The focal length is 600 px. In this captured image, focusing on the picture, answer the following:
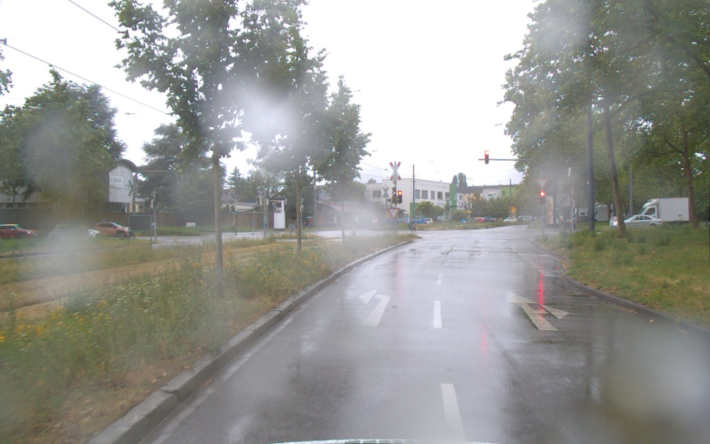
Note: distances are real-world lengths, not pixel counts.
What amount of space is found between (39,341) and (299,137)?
12.0 m

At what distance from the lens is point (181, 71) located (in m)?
9.86

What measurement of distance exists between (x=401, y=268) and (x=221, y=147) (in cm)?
2747

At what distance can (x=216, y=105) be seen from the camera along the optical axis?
10.1 meters

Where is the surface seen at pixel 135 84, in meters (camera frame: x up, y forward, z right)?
(2.09, 9.82, -3.71)

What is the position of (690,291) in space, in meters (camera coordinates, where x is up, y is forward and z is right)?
(-1.25, 10.82, 5.98)

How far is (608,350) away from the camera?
23.3ft

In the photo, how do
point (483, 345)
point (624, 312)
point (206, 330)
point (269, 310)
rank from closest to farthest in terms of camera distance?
point (206, 330), point (483, 345), point (269, 310), point (624, 312)

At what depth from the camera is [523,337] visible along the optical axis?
25.5 ft

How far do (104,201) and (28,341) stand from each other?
263 ft

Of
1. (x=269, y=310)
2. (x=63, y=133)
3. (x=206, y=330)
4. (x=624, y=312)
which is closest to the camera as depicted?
(x=206, y=330)

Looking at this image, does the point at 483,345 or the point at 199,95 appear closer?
the point at 483,345

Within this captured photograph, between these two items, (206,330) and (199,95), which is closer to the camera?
(206,330)

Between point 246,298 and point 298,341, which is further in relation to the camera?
point 246,298

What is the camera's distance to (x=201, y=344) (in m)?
6.44

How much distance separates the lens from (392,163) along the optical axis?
41.9m

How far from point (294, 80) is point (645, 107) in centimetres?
2138

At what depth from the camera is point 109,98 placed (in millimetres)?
79015

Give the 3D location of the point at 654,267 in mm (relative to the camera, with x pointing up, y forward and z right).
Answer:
(-1136, 14403, 7077)

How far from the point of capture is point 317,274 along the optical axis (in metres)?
13.8

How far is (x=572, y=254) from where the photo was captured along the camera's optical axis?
21454 millimetres

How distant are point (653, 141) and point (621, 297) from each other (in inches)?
1283

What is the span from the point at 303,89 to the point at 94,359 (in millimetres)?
11961
